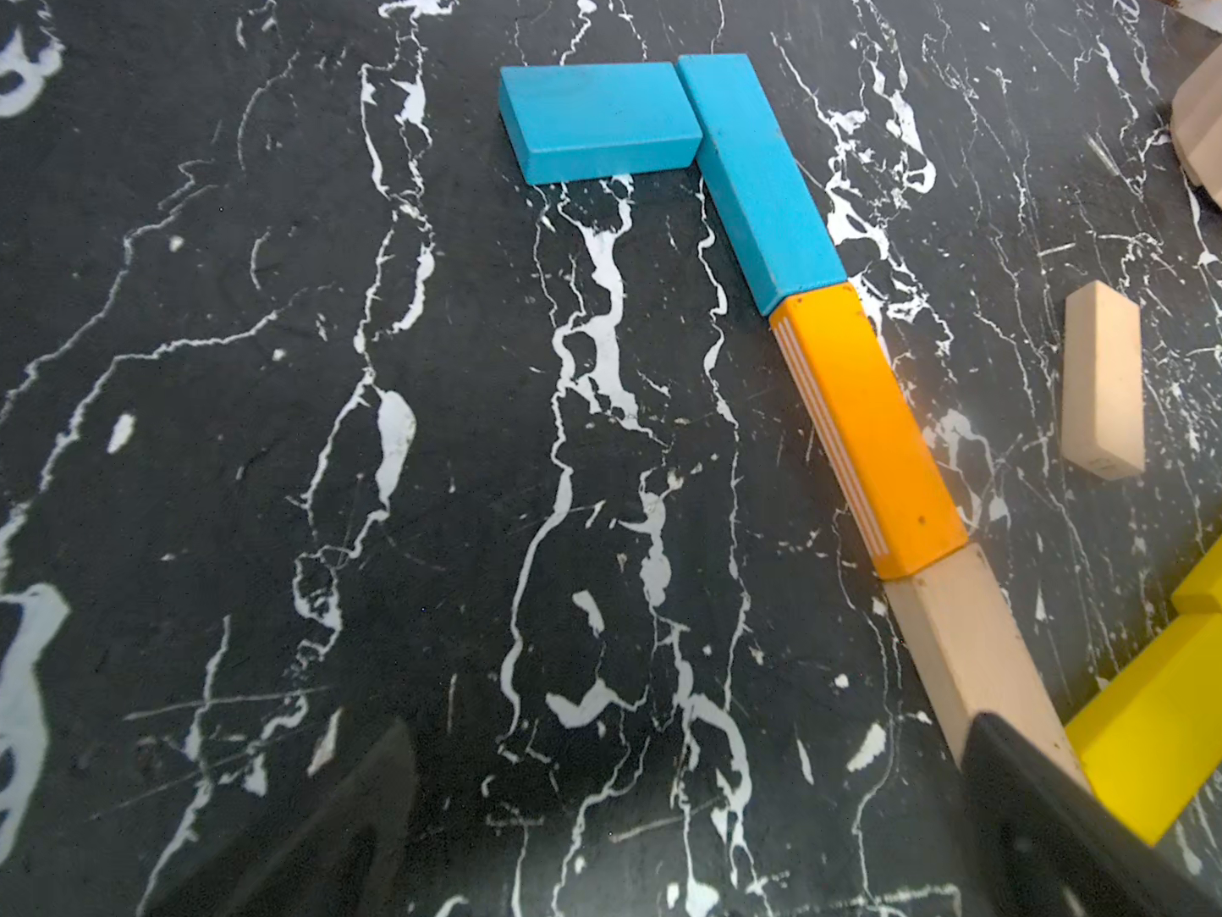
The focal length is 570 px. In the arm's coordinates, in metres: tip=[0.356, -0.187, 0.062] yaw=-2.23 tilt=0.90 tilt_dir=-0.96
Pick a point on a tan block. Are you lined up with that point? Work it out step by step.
Tan block: at (1104, 441)
Going straight down, the gripper lands at: (616, 718)
Gap right in the picture ≈ 0.174 m
Gap up in the picture ≈ 0.081 m
Picture right, in the arm's axes = (cos(yaw), sin(yaw)) = (cos(-2.23), sin(-2.23)) = (-0.612, -0.790)
Picture up, in the arm's axes = (-sin(yaw), cos(yaw)) = (0.790, -0.612)
Move = gap right × picture right + gap up × picture up = 0.174 × (-0.612, -0.790) + 0.081 × (0.790, -0.612) = (-0.042, -0.187) m
Target = tip + move = (0.356, -0.187) + (-0.042, -0.187) = (0.314, -0.374) m
Length of the move = √((-0.042)² + (-0.187)²) = 0.192 m
Lined up (within 0.02 m)? 0.192 ≥ 0.02, so no
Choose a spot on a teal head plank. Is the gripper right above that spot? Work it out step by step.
Teal head plank: at (748, 166)
Going straight down, the gripper lands at: (616, 718)
Gap right in the picture ≈ 0.034 m
Gap up in the picture ≈ 0.158 m
Picture right, in the arm's axes = (cos(yaw), sin(yaw)) = (cos(-2.23), sin(-2.23)) = (-0.612, -0.790)
Picture up, in the arm's axes = (-sin(yaw), cos(yaw)) = (0.790, -0.612)
Move = gap right × picture right + gap up × picture up = 0.034 × (-0.612, -0.790) + 0.158 × (0.790, -0.612) = (0.104, -0.124) m
Target = tip + move = (0.356, -0.187) + (0.104, -0.124) = (0.460, -0.311) m
Length of the move = √(0.104² + (-0.124)²) = 0.162 m
Lined up (within 0.02 m)? 0.162 ≥ 0.02, so no
